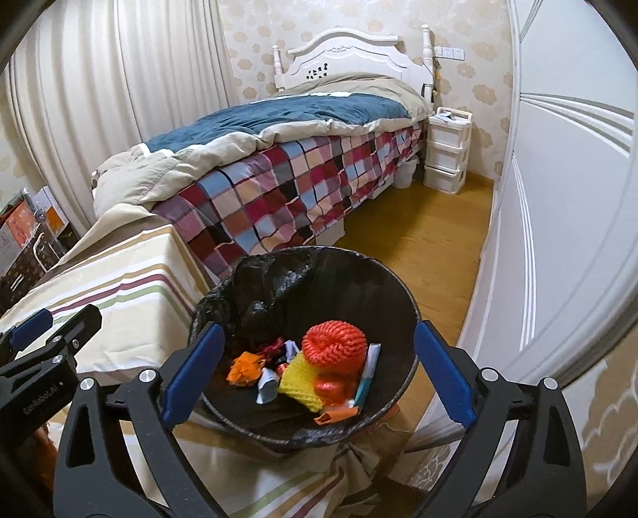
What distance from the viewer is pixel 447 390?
7.2cm

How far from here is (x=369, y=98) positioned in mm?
1109

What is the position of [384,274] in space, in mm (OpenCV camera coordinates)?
(84, 20, 310)

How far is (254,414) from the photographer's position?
0.748 ft

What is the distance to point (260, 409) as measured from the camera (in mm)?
243

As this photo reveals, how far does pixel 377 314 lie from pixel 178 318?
0.805ft

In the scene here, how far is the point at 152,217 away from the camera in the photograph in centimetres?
33.9

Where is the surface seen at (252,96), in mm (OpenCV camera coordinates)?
(-721, -1749, 2175)

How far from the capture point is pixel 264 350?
34.2 cm

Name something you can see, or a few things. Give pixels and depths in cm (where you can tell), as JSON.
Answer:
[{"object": "black liner", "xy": [399, 291], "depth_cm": 28.6}, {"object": "white wardrobe", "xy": [567, 199]}, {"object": "checked cover", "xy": [299, 187], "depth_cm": 73.7}, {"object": "light-blue tube", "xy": [369, 371], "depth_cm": 28.0}, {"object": "orange crumpled wrapper", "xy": [245, 367], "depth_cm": 28.0}, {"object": "red net ball", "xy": [334, 345]}]

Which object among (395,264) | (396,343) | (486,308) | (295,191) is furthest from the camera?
(395,264)

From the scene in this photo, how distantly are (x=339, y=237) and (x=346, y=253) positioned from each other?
92.4 centimetres

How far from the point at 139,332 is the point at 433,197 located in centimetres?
169.8

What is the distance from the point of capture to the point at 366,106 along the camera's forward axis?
3.048ft

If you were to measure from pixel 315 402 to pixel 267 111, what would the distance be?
1.203m

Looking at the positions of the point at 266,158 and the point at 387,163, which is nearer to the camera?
the point at 266,158

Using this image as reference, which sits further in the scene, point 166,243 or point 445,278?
point 445,278

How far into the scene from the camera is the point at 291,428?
0.744ft
